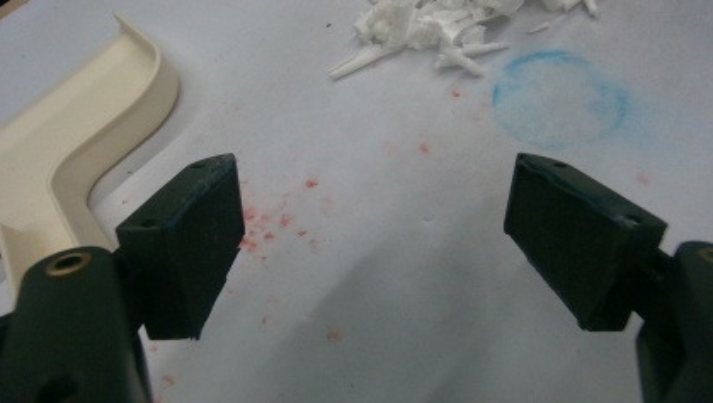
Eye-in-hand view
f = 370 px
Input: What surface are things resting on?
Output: They are resting on a flat white surface with some coloured stains.
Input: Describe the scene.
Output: Two dark gripper jaws reach in from the left and right over a white surface marked with red specks and a blue ring. A cream-coloured plastic-looking piece with raised edges lies at the left. A pile of white, jagged scraps sits near the top.
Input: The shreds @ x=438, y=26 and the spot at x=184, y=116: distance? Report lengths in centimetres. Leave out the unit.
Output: 12.8
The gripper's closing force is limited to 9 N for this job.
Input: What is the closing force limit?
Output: The closing force is limited to 9 N.
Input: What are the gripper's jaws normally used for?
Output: Grasping and holding objects.
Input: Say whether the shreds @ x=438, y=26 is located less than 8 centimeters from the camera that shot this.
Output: no
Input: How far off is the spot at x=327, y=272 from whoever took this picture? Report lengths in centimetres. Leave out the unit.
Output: 12.7
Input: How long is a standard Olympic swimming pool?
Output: 50 metres.
